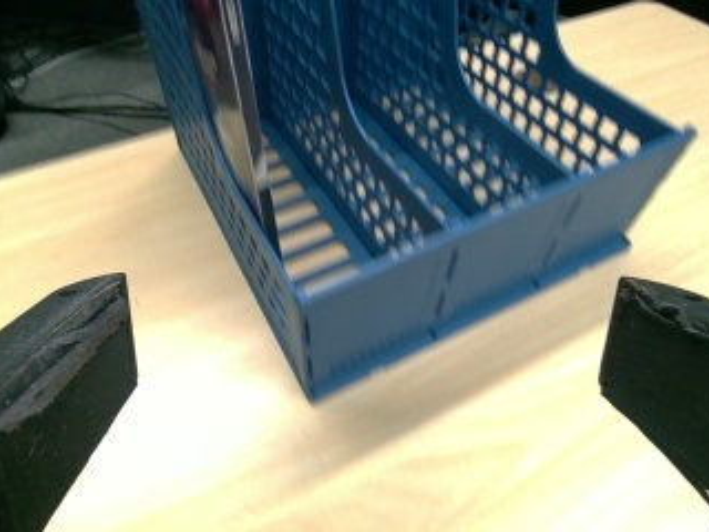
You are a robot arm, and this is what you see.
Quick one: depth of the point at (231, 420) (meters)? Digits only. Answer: 0.260
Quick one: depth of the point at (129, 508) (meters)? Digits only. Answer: 0.230
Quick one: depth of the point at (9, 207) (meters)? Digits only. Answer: 0.366
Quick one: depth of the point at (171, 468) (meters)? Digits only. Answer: 0.243
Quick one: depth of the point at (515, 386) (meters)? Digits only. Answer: 0.281
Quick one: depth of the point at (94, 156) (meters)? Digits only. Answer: 0.407
